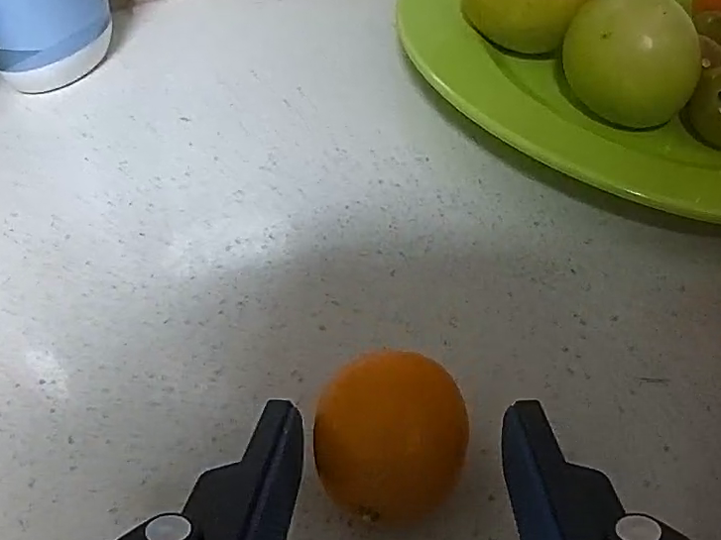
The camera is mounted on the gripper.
1. depth from camera for the small orange at pixel (x=389, y=418)
Report lengths in cm. Leave out the unit.
10.9
2. Quick check: width of the small orange at pixel (x=389, y=418) in cm? Leave out the unit.
3.0
